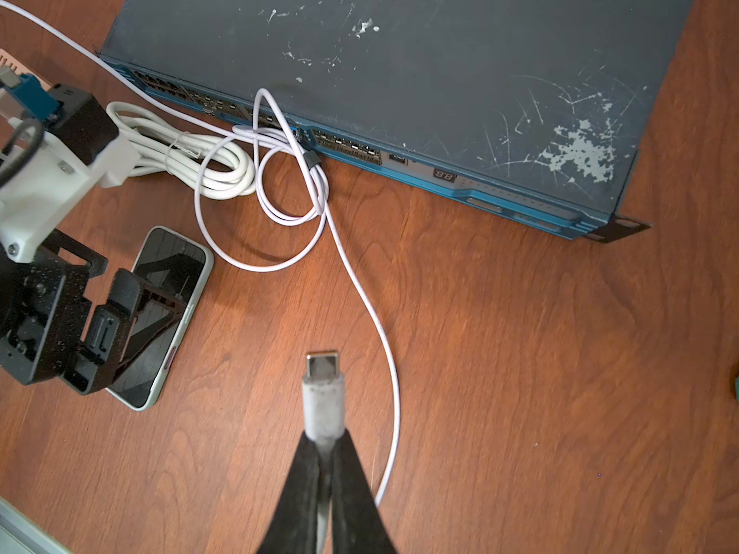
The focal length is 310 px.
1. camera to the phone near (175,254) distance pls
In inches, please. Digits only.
10.5
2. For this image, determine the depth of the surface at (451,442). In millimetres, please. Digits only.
238
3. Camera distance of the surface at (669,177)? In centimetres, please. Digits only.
24.8
